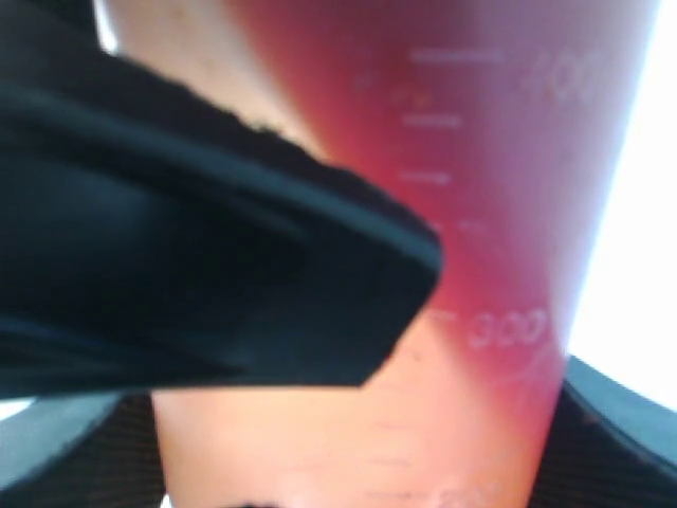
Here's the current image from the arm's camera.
Roughly how far is pixel (626, 191) from pixel (650, 379) in the actual scene? Answer in a sentence.

A straight line from pixel (626, 191) to pixel (650, 379) would be 0.128 metres long.

Please report the distance between the lens and pixel (650, 379). Answer in a sentence.

The distance from the camera to pixel (650, 379) is 0.354 metres.

What's the depth to pixel (626, 191)? Answer in a sentence.

From the viewpoint of this photo, pixel (626, 191) is 0.347 metres away.

